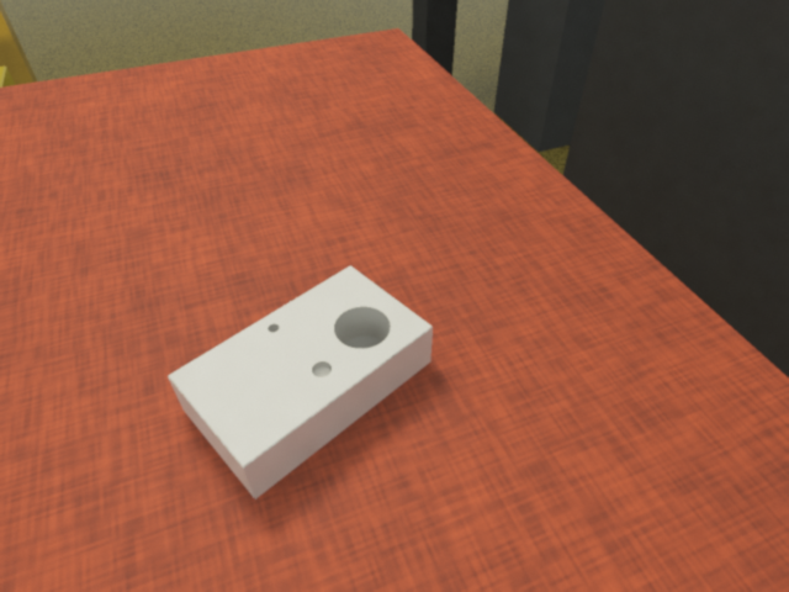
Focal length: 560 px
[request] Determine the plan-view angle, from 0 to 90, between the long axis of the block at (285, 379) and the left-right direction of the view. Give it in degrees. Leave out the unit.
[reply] 44
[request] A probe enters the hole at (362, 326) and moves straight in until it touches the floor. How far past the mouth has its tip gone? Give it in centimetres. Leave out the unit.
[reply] 2.2
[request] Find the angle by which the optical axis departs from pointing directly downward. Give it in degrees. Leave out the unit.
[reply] 45
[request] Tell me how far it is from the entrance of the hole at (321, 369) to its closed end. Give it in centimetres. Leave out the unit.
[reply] 0.4
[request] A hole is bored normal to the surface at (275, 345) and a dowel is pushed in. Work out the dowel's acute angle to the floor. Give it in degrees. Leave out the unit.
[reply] 90
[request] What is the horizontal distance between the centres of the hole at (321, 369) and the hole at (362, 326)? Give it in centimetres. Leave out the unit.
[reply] 3.1
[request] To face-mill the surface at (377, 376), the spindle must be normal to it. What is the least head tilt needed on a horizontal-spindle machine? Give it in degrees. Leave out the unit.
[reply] 1
